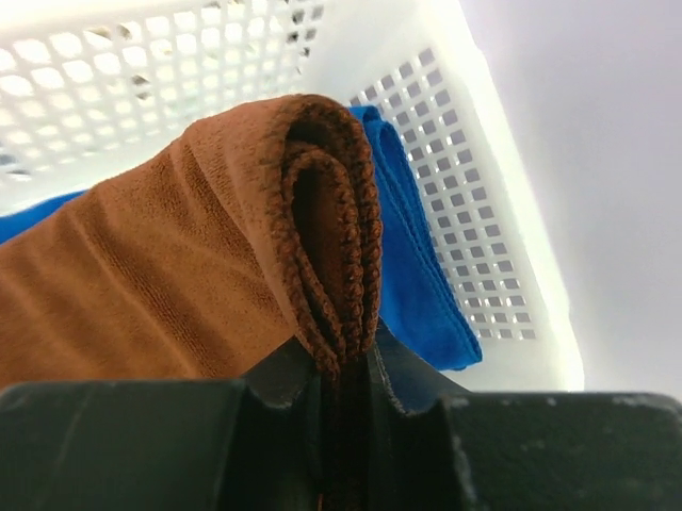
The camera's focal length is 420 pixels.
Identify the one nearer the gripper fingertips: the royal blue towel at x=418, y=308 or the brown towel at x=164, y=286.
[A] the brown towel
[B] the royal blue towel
[A]
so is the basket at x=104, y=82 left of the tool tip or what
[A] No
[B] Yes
[B]
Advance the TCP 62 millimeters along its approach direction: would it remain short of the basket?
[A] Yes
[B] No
[A]
